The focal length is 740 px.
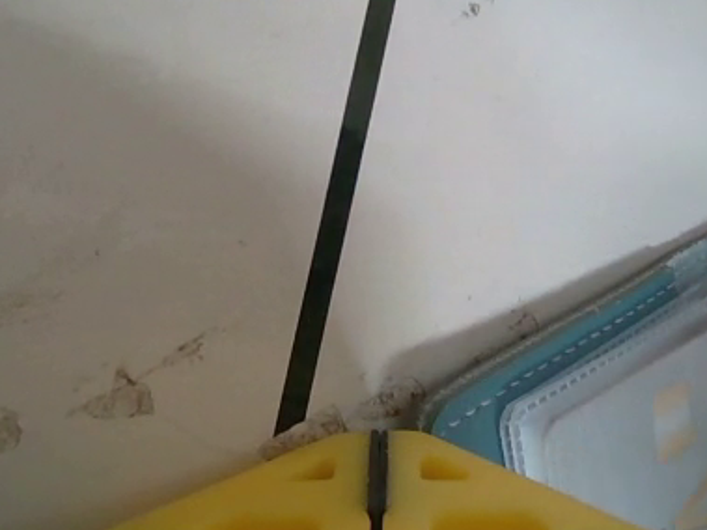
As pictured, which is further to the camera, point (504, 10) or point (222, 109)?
point (504, 10)

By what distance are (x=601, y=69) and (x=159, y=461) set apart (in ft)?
0.28

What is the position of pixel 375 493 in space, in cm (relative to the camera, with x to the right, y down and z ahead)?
(0.2, 2.3, 7.6)

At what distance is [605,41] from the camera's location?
11.3cm

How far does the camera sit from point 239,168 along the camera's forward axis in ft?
0.27

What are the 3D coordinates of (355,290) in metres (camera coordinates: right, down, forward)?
(0.000, 0.003, 0.093)

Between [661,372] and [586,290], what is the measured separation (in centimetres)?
1.7

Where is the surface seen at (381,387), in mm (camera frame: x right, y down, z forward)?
(4, 16, 97)

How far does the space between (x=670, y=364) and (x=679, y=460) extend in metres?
0.02

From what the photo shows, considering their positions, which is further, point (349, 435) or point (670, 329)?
point (670, 329)

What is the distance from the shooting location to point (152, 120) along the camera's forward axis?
0.07 m

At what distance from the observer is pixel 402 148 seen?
0.09 meters

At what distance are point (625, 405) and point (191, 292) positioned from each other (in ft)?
0.22

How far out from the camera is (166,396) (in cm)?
8.0

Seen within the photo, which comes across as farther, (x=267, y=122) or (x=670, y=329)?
(x=670, y=329)

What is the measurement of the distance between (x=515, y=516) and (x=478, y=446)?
2.6cm

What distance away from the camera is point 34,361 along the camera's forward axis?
0.237 ft

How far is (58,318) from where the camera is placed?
7.3 cm

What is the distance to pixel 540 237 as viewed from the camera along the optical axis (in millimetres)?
110

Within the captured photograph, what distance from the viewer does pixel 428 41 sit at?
94 mm

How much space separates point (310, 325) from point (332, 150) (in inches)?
0.83
